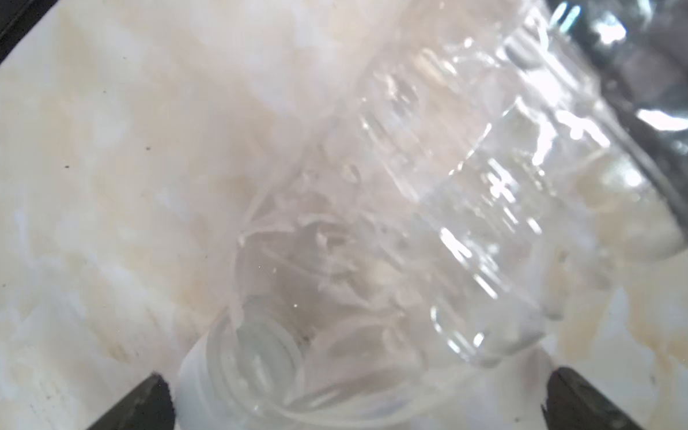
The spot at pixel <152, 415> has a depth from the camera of 9.4 cm.
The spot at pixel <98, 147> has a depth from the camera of 12.5 cm.
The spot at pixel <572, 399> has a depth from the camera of 8.7 cm.
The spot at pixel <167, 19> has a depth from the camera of 11.0 cm.
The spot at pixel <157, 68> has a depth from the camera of 11.4 cm.
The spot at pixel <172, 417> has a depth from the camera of 10.4 cm.
